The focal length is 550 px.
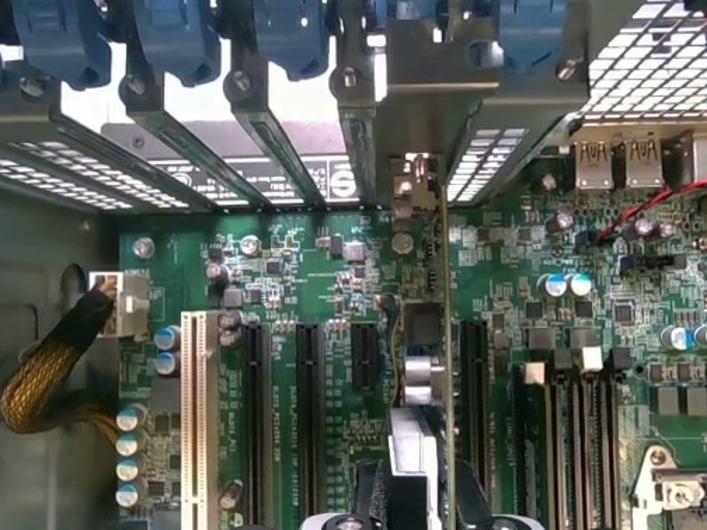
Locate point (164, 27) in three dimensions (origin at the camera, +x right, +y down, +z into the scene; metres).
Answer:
(-0.031, -0.039, 0.092)

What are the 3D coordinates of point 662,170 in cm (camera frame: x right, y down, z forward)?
(11.3, -3.5, 19.7)

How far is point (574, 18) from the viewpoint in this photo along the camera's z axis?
0.339 ft

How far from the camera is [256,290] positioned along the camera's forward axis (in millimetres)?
213

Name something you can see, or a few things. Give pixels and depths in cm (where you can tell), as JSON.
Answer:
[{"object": "blue latches", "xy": [288, 13], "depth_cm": 9.2}, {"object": "gpu", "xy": [424, 349]}]

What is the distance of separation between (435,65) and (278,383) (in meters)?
0.143

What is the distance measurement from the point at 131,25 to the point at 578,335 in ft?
0.578

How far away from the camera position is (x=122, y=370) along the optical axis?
0.214 m

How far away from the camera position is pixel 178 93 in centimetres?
10.9

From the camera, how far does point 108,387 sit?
212 millimetres

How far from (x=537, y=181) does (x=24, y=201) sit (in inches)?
6.85

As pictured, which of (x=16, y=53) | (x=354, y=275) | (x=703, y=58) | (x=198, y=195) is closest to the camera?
(x=16, y=53)

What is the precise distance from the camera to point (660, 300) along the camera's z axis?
0.205 m

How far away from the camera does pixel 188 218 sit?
218 mm

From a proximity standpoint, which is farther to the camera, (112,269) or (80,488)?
(112,269)

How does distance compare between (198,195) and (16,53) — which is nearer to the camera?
(16,53)

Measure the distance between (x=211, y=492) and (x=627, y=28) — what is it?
7.58 inches

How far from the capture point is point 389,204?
8.07 inches
